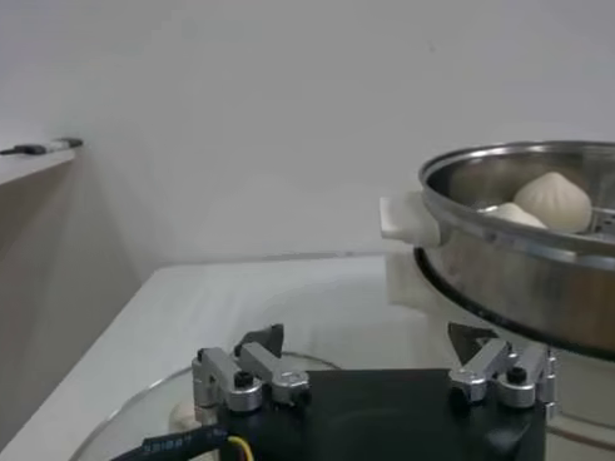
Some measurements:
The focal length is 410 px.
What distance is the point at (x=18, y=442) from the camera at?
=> 16.0 inches
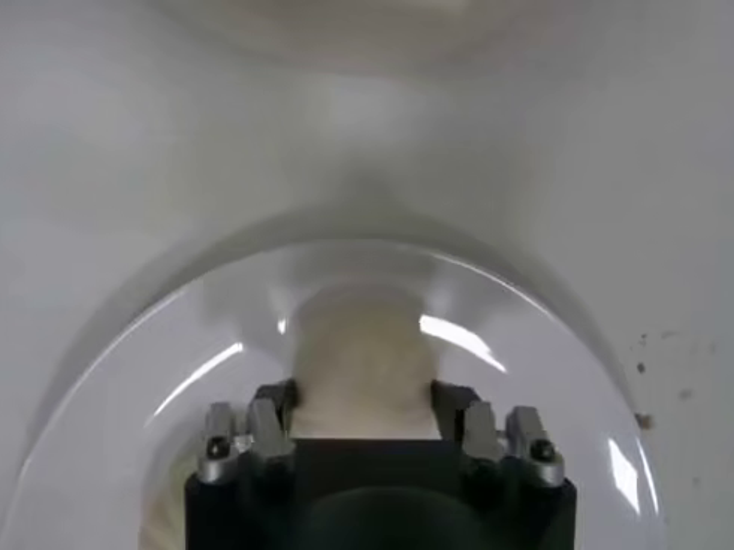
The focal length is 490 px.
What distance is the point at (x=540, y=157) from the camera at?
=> 10.8 inches
